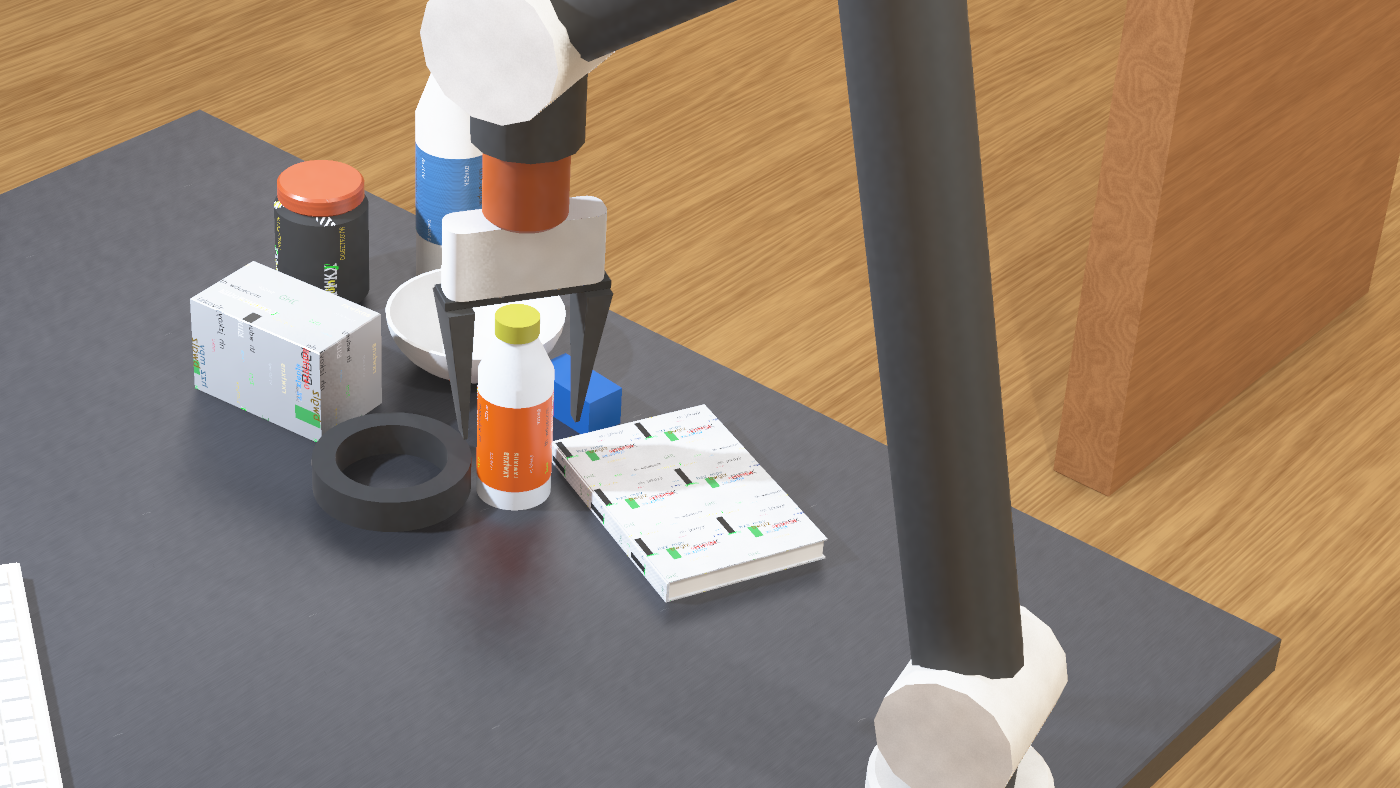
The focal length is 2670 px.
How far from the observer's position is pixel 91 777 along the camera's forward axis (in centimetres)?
156.2

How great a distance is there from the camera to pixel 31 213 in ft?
6.898

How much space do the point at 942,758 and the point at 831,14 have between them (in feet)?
9.086

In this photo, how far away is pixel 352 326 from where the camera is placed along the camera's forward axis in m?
1.848

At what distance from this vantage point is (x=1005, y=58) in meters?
4.054

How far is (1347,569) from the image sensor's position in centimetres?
300.5

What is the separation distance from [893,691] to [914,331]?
0.225 metres

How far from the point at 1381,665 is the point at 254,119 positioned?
1.756 m

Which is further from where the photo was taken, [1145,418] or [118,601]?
[1145,418]

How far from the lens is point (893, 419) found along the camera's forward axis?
1421 millimetres

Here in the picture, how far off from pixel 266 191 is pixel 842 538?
62.4 cm

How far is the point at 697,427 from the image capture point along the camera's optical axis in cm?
187.5

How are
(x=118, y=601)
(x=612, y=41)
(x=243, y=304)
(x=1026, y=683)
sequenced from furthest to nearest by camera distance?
(x=243, y=304) → (x=118, y=601) → (x=1026, y=683) → (x=612, y=41)

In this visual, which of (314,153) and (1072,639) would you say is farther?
(314,153)

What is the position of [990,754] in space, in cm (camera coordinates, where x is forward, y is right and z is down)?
(147.9, 16.1, 19.9)

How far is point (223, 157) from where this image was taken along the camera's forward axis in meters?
2.196

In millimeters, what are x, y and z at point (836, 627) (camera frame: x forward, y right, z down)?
(1721, 88, 150)
